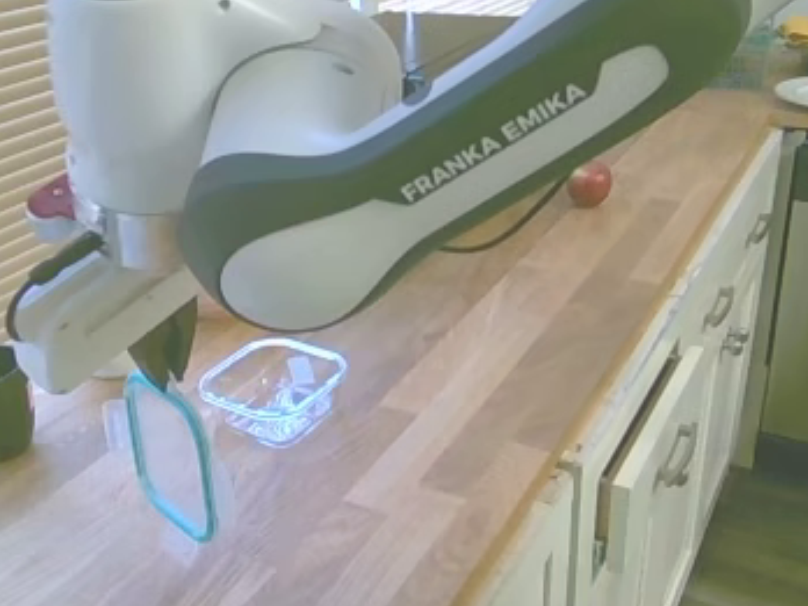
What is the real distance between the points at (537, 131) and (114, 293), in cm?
28.5
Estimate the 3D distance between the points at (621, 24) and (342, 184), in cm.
12.2
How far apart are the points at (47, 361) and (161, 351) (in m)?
0.121
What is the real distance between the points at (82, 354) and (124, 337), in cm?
3.3
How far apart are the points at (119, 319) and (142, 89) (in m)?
0.179
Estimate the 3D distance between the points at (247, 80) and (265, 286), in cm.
10.5
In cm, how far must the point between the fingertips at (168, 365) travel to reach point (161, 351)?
4.9
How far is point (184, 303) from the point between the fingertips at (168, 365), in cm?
8.1
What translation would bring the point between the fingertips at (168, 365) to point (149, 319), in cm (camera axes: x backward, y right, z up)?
10.1, 1.0, 3.7
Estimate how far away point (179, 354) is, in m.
0.663
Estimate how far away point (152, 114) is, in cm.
43.3
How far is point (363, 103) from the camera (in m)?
0.424
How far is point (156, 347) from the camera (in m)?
0.628
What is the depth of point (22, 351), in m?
0.540
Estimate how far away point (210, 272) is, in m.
0.405
